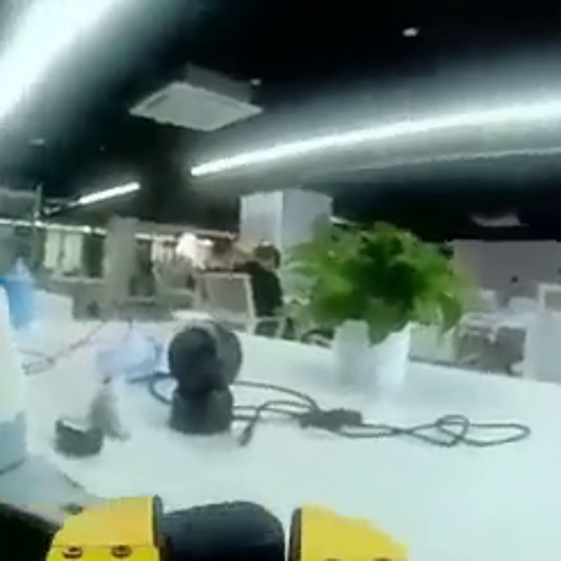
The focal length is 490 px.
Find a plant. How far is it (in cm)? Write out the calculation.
Location: (377, 277)
Edge pixels: (310, 290), (458, 275)
Size in pixels = sqrt((458 - 310)^2 + (290 - 275)^2) = 149 px
Actual size: about 28.2 cm
Depth = focal length * actual size / size in pixels = 490 * 28.2 / 149 = 92.7 cm
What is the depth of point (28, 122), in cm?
451.7
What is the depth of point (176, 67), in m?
3.56
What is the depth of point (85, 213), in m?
5.31
